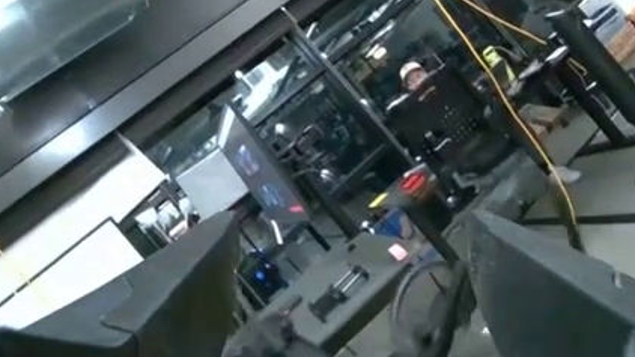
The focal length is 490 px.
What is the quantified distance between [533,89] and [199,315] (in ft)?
9.65

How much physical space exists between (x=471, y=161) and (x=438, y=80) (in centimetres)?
44.8

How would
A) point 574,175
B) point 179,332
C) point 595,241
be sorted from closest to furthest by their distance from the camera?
point 179,332 → point 595,241 → point 574,175

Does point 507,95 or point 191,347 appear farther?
point 507,95

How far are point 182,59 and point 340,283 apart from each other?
111.63 inches

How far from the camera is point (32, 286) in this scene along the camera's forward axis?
2863mm

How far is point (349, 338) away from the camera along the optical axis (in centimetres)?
105.8

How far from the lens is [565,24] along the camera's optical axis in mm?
2590

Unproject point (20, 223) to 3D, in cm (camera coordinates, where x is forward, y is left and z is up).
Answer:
(320.2, 196.4, -29.6)

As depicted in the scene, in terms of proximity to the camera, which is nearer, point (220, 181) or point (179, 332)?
point (179, 332)

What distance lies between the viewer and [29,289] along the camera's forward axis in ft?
9.37

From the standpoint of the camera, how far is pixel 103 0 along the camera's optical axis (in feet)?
10.46

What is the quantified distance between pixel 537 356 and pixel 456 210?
3603 mm

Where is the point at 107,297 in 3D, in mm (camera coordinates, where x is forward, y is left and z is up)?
(67, 29, -16)

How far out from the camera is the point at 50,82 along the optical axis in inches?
130.18

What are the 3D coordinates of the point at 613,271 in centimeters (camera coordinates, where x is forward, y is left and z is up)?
(7.7, -4.6, -1.4)

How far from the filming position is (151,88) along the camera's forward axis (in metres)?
3.45

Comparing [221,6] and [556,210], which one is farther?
[221,6]

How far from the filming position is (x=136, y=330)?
0.197ft

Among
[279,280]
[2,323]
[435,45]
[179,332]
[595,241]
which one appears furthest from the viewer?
[435,45]

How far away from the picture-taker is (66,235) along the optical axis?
325.4 centimetres

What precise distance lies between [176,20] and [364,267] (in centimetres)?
302.8

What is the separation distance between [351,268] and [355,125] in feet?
9.41
